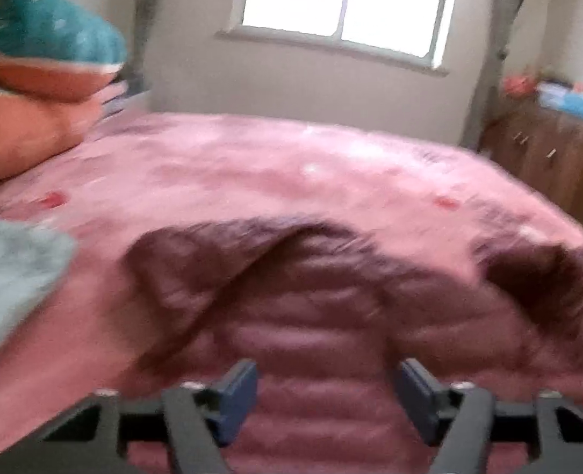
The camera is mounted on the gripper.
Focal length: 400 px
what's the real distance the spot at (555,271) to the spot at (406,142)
approximately 115.7 cm
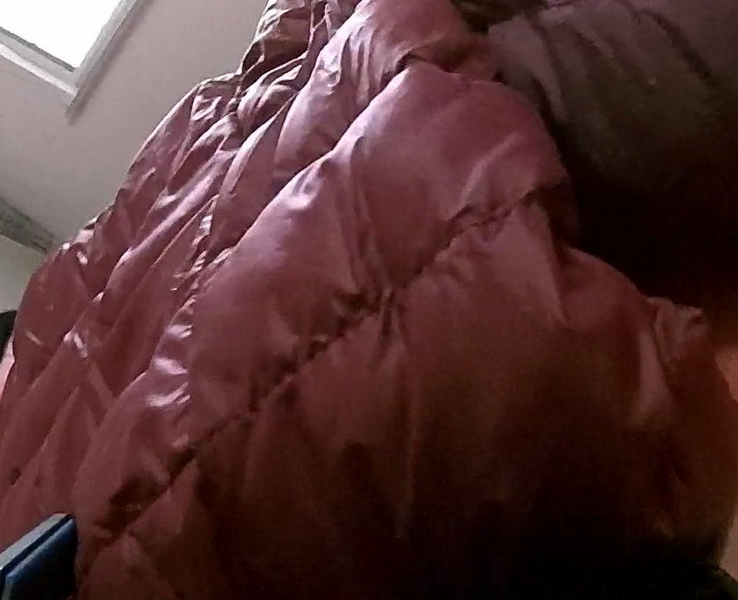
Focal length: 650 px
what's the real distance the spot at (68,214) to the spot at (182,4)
approximately 92.1 cm
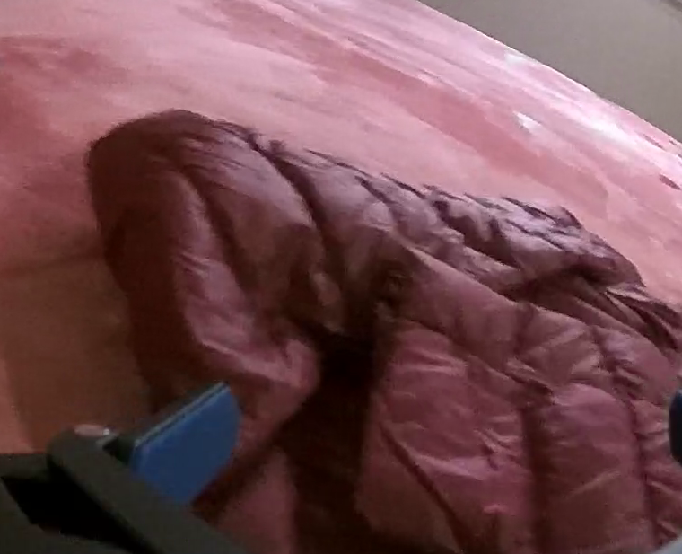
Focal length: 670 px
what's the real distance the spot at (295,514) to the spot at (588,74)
approximately 229.8 cm
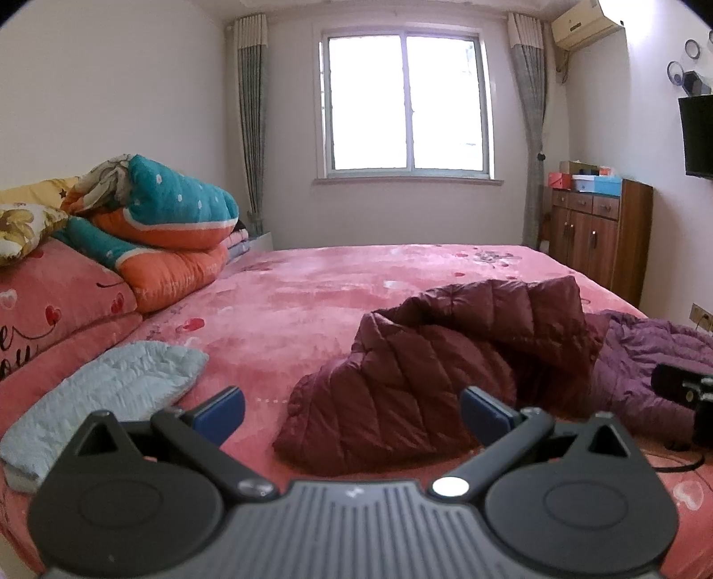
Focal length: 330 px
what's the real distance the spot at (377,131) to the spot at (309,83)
approximately 68.0 cm
